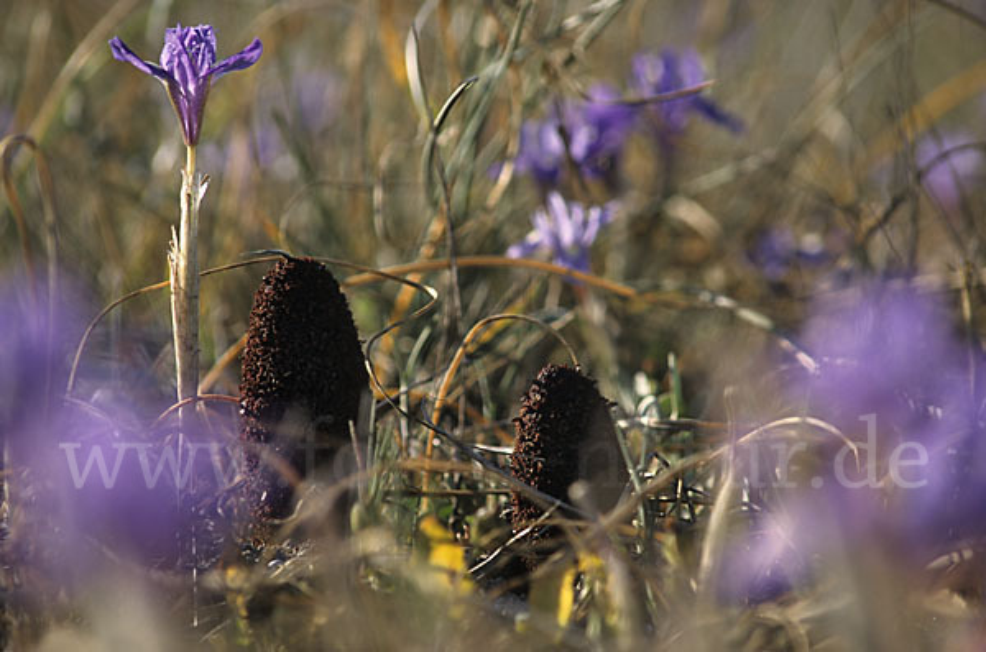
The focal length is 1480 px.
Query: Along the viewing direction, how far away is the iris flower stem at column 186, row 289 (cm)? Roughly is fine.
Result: The camera is 32 centimeters from the iris flower stem at column 186, row 289.
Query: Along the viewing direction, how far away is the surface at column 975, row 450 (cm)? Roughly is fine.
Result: The camera is 35 centimeters from the surface at column 975, row 450.
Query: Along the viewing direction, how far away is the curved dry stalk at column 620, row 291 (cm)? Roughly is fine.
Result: The camera is 46 centimeters from the curved dry stalk at column 620, row 291.
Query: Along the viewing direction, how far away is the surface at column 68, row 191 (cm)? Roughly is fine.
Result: The camera is 60 centimeters from the surface at column 68, row 191.
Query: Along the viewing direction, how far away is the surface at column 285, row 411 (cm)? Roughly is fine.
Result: The camera is 31 centimeters from the surface at column 285, row 411.
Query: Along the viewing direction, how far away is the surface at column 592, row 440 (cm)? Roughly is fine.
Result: The camera is 31 centimeters from the surface at column 592, row 440.
